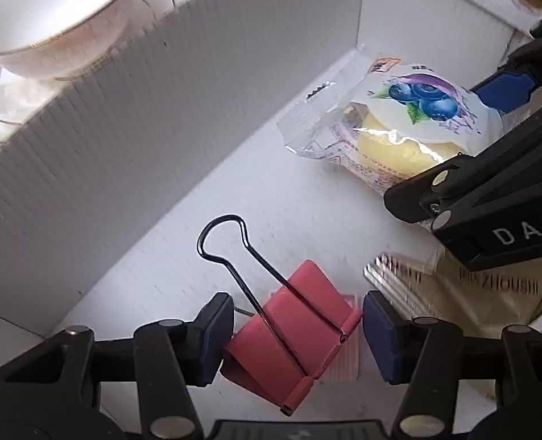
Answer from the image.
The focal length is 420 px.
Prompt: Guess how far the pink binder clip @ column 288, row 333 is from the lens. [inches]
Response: 5.5

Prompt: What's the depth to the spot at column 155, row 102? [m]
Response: 0.174

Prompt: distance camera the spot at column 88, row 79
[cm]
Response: 14.0

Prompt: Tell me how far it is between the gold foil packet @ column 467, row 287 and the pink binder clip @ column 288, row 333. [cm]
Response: 8.3

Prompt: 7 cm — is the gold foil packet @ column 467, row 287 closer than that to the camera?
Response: no

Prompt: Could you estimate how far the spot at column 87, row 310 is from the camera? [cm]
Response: 21.0

